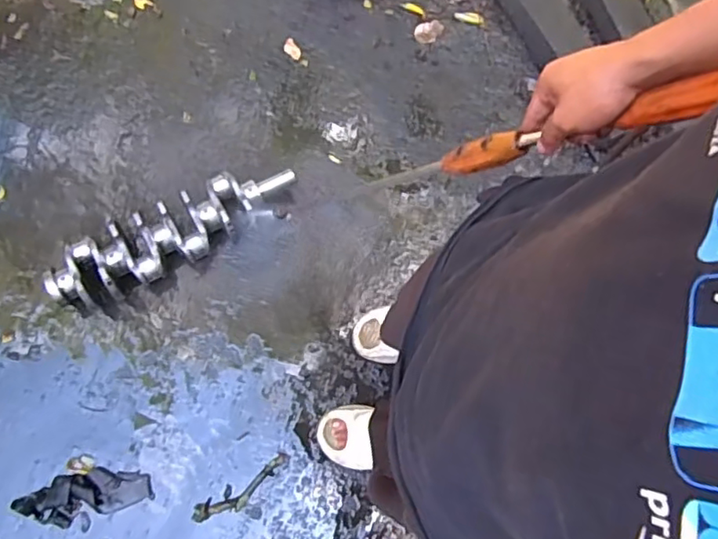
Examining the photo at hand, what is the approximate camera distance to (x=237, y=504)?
1192 mm

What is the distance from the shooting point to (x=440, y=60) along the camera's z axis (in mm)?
1521

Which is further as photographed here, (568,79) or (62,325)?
(62,325)

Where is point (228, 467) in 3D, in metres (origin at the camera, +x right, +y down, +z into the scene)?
(-0.267, 0.403, 1.213)

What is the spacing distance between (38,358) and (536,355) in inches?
47.58

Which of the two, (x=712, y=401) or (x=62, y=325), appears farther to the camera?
(x=62, y=325)

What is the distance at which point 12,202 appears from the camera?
1.305m

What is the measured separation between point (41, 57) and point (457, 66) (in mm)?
1011

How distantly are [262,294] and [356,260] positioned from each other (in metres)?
0.221

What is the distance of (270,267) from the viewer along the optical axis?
1322 millimetres

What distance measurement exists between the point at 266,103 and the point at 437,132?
41.6 cm

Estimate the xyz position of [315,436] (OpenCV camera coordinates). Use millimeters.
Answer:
(-91, 347, 1244)

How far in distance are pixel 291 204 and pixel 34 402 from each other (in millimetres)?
680

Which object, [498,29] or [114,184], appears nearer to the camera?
[114,184]

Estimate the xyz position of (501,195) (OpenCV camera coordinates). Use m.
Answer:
(0.139, -0.072, 0.595)

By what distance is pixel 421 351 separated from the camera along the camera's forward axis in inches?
19.02

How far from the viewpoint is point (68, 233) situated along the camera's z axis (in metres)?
1.307

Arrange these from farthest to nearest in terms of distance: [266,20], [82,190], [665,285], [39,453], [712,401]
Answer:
[266,20] → [82,190] → [39,453] → [665,285] → [712,401]

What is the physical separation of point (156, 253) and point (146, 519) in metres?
0.531

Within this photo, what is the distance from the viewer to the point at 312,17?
149.9 cm

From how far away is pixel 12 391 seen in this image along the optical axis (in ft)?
3.916

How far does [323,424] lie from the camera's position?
1229 millimetres

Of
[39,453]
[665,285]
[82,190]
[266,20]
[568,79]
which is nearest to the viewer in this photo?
[665,285]
